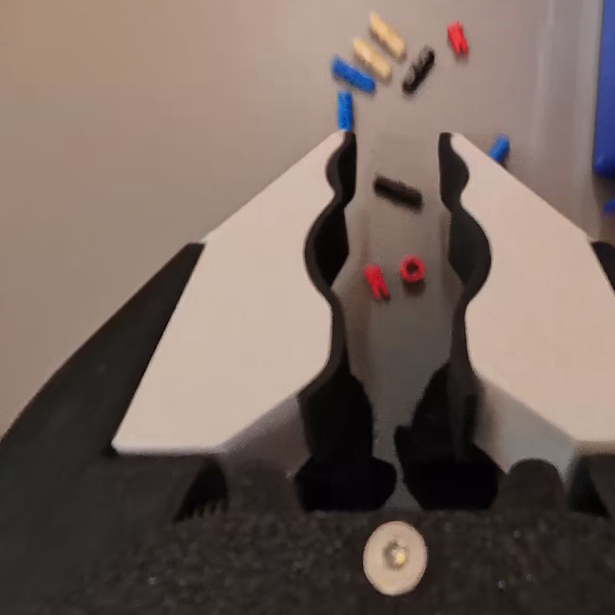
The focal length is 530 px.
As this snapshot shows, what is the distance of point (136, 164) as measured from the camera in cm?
18.0

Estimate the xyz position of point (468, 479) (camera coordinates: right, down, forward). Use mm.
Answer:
(50, 49, 166)

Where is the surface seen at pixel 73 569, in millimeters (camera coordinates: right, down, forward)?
(-21, 24, 64)

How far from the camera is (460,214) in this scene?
0.327 feet

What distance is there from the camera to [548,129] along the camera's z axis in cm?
16.1

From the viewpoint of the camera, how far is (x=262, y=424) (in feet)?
0.236

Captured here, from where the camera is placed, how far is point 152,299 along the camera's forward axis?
0.297ft

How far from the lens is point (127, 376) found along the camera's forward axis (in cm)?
8.1

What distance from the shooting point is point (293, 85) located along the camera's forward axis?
17.2 cm

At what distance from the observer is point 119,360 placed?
83 mm

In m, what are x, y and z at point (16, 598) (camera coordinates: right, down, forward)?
(-0.026, 0.026, 0.064)

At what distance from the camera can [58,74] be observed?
0.183 meters
